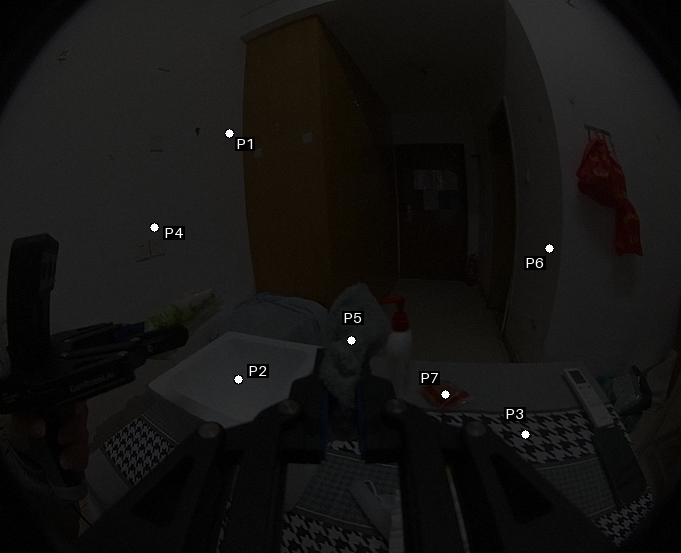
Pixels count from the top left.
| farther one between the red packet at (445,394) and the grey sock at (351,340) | red packet |
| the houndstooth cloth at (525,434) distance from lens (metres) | 0.295 |
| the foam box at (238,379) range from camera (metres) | 0.382 |
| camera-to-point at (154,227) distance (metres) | 0.988 |
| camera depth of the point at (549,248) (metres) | 1.077 |
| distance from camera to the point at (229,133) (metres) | 1.341 |
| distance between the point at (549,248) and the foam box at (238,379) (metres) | 1.523 |
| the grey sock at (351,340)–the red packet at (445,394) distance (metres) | 0.393 |
